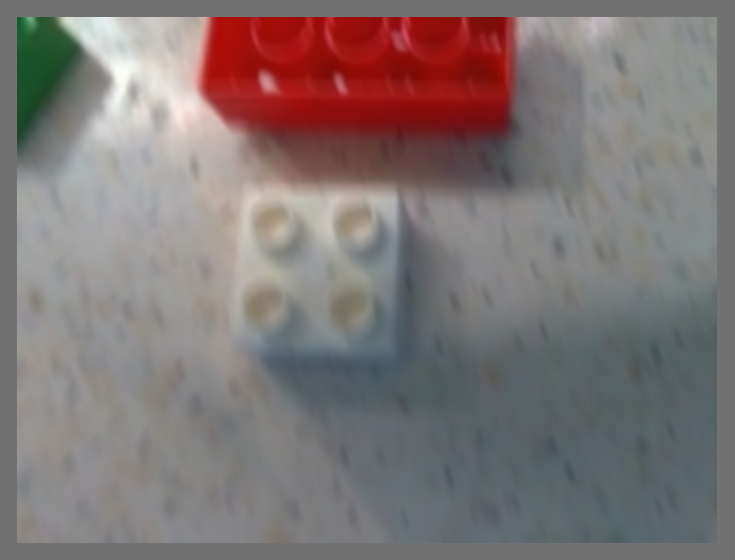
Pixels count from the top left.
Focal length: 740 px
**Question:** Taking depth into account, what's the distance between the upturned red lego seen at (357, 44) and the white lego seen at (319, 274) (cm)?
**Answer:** 5.0cm

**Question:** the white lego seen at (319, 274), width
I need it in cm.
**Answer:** 3.3cm

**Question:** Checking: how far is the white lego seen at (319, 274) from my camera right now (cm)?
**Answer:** 14.0cm

